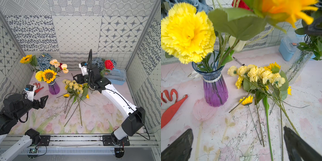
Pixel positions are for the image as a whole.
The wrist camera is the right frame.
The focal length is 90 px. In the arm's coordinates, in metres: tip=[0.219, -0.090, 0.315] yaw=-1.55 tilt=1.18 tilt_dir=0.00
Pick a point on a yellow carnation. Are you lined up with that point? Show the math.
Yellow carnation: at (186, 33)
Spot straight below the gripper: (235, 156)
Error right in the picture: about -0.075 m
Error up in the picture: about 0.109 m
Picture right, in the arm's axes = (cos(yaw), sin(yaw)) = (cos(-1.55), sin(-1.55)) = (0.021, -1.000)
Picture up, in the arm's axes = (-sin(yaw), cos(yaw)) = (1.000, 0.021)
Move = error right * picture right + error up * picture up = -0.075 * (0.021, -1.000) + 0.109 * (1.000, 0.021) = (0.107, 0.077) m
Target = tip + move = (0.219, -0.090) + (0.107, 0.077) = (0.326, -0.013) m
Length of the move = sqrt(0.107^2 + 0.077^2) = 0.132 m
Lined up (within 0.02 m)? 0.132 >= 0.02, so no
